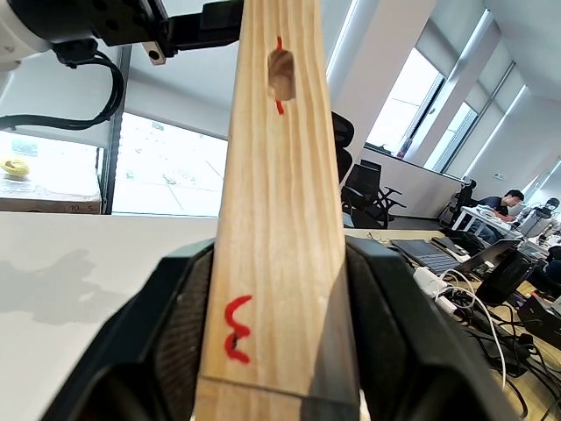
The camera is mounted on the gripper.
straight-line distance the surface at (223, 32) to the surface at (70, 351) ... 39 cm
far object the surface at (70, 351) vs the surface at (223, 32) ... the surface at (70, 351)
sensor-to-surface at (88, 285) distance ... 41 cm
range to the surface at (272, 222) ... 9 cm
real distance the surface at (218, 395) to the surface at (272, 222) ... 5 cm
